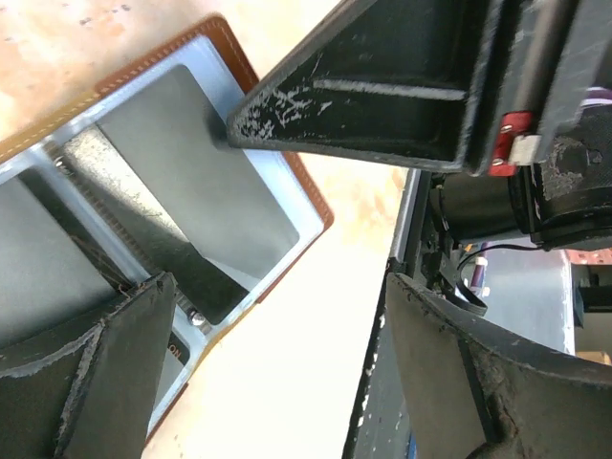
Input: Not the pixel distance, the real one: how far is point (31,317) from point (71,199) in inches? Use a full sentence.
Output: The 3D distance between point (31,317) and point (71,199) comes to 1.5 inches.
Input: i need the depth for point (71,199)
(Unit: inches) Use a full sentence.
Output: Looking through the camera, point (71,199) is about 4.9 inches away.
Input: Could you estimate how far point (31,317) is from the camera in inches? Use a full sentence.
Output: The distance between the camera and point (31,317) comes out to 4.5 inches.
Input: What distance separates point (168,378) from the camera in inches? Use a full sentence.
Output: From the lens, point (168,378) is about 5.6 inches away.
